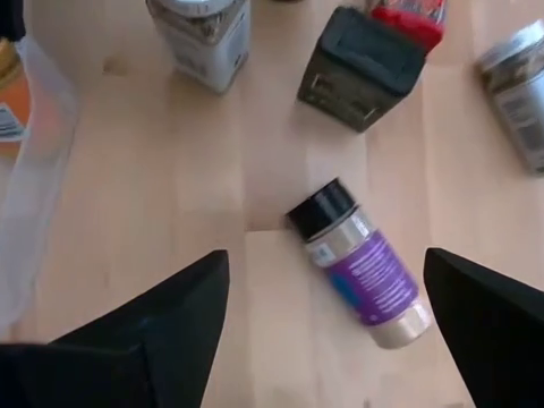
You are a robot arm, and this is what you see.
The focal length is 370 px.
Depth-wise, pixel (100, 101) or the orange label near (9, 120): which comes first? Answer in a sentence.
=> The closer one is the orange label near (9, 120).
For this image, determine the depth of pixel (492, 268). Tell me briefly.
=> 10.9 inches, roughly.
For pixel (408, 111) and the purple-labelled jar near (366, 272), how much farther from the camera is the first? Tell me briefly.
=> by 2.2 inches
